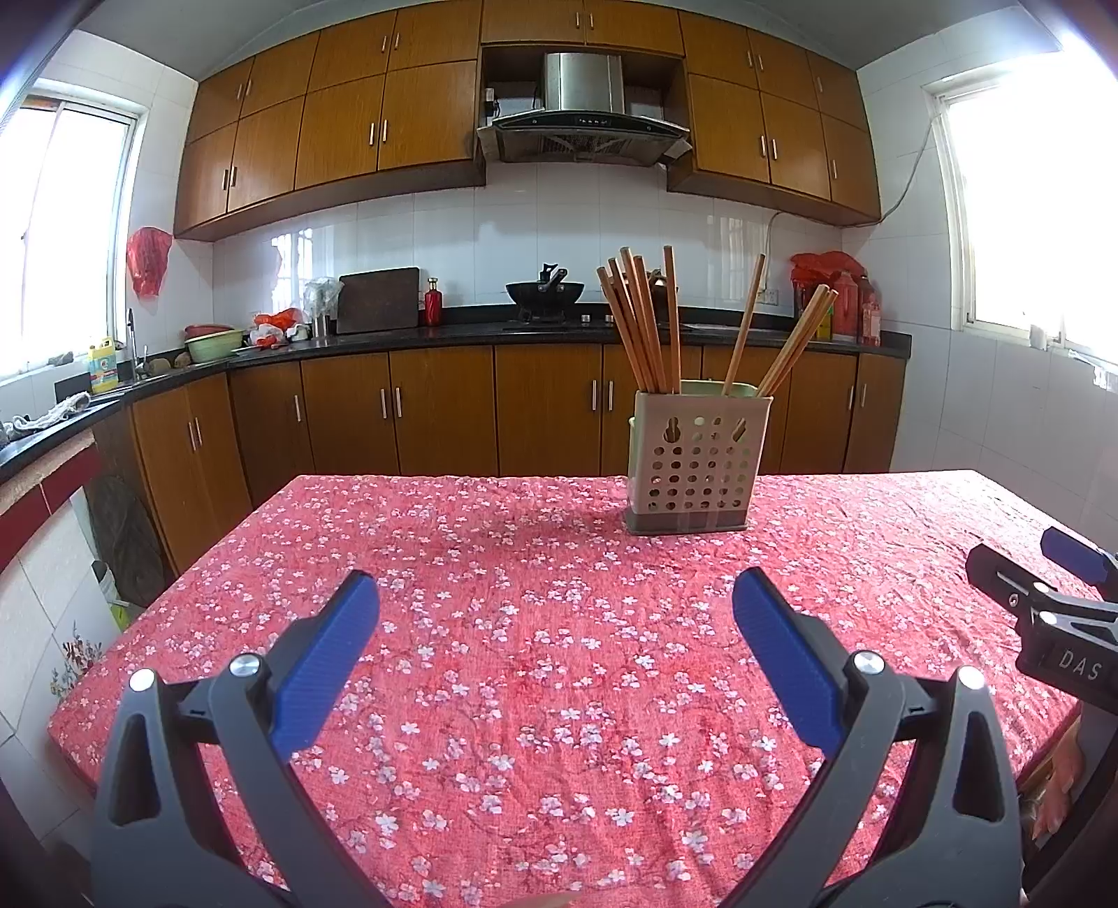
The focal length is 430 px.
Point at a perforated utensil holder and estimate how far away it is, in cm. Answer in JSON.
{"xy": [697, 443], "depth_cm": 39.2}
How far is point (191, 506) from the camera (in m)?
1.174
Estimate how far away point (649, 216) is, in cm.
187.4
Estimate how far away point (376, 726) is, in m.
0.200
